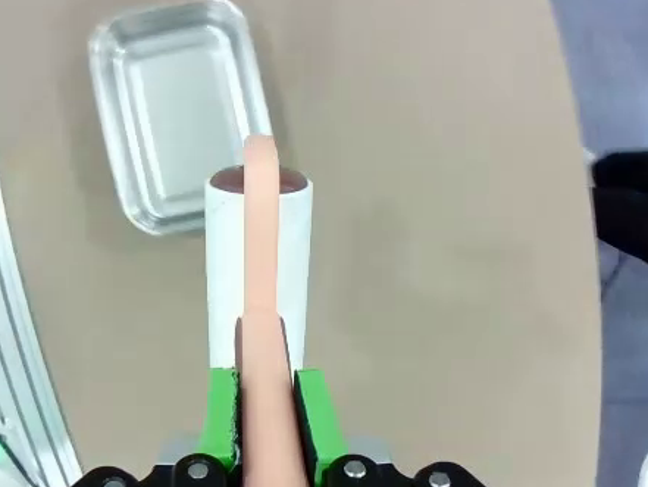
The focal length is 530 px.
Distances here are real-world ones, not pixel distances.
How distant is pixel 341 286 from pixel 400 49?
238mm

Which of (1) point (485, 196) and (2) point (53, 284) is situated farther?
(1) point (485, 196)

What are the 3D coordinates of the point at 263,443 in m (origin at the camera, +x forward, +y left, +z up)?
(0.118, 0.014, -0.047)

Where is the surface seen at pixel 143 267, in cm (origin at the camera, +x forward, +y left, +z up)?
(46.6, 16.4, -2.0)

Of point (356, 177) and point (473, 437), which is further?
point (473, 437)

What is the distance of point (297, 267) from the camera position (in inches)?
7.88

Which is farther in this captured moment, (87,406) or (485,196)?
(485,196)

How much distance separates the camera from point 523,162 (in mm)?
534

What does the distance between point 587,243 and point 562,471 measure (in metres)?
0.288

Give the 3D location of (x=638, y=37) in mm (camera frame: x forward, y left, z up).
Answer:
(1524, -1093, 716)

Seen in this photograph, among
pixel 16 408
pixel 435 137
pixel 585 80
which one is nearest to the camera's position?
pixel 435 137

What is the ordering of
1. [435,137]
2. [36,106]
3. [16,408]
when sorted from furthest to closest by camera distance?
[16,408]
[435,137]
[36,106]

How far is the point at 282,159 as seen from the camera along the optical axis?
484 mm

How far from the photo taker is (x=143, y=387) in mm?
474

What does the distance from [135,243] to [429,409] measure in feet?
1.120

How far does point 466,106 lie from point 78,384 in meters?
0.470

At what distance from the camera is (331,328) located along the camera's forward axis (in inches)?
19.95

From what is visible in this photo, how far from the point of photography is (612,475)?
169.8 cm

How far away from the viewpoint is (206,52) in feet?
1.508

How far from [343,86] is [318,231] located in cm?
13.9

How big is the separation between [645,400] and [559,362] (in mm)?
1539

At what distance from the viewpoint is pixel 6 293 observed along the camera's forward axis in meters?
0.573

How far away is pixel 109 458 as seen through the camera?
0.473m
